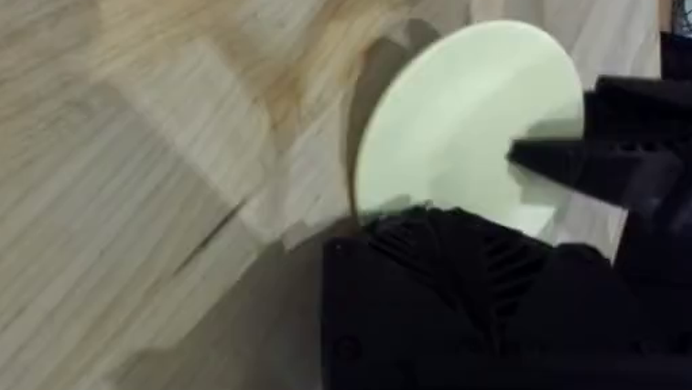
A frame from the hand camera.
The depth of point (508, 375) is one hundred nine millimetres.
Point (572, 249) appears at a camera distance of one hundred sixty-eight millimetres.
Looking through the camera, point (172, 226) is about one hundred twenty-eight millimetres away.
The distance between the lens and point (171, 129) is one hundred twenty-five millimetres.
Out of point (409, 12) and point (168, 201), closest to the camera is point (168, 201).
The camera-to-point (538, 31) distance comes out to one hundred eighty-eight millimetres.
